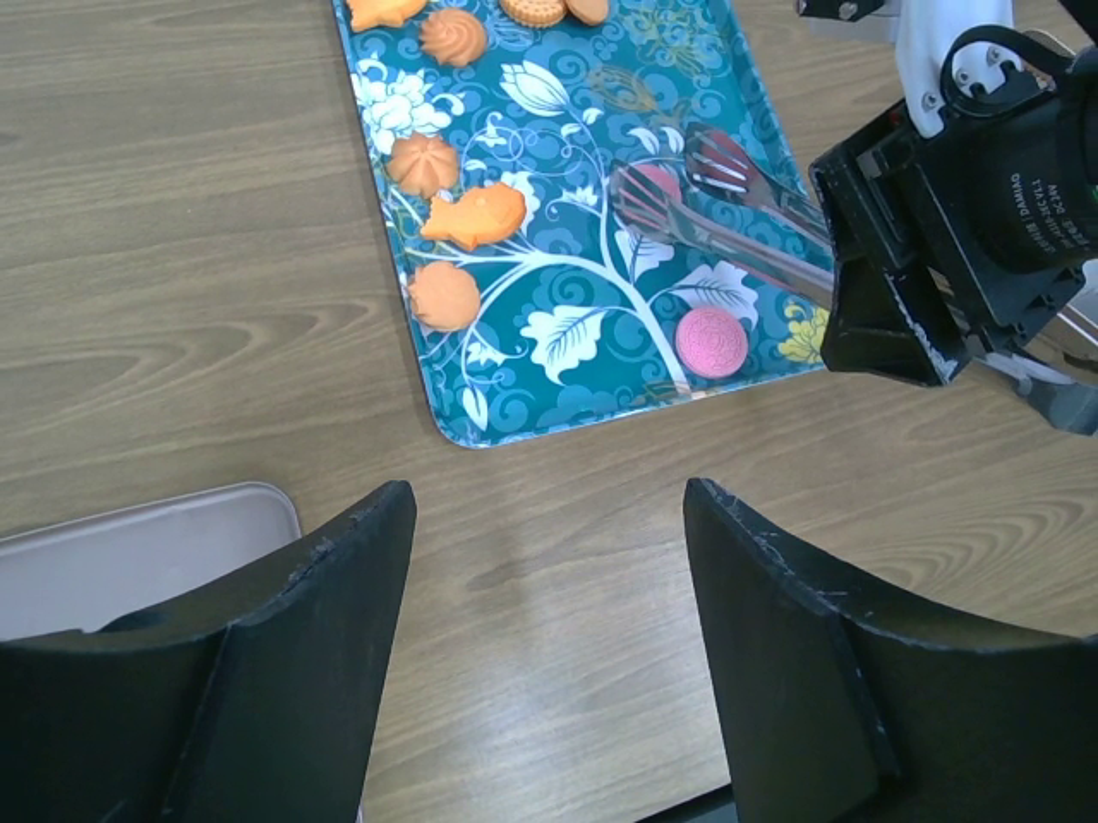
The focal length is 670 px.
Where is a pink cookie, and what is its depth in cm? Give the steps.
Pixel: (711, 338)
Edge pixels: (676, 342), (747, 342)
Size in the image = 747 − 676 = 71 px
Real size ≈ 4.3 cm
Depth = focal length × real size ÷ size in the image = 670 × 4.3 ÷ 71 = 40.6 cm
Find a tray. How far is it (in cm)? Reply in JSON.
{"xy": [570, 347], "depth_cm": 38.3}
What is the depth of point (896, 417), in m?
0.416
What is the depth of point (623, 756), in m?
0.336
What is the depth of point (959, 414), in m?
0.426
